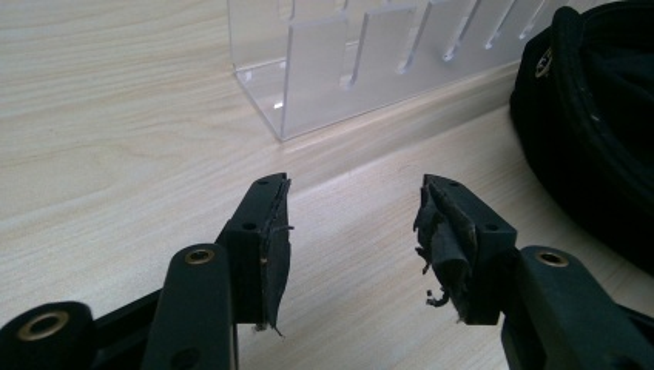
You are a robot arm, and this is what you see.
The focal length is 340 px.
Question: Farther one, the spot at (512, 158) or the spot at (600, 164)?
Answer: The spot at (512, 158).

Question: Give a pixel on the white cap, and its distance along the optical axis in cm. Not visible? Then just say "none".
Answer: none

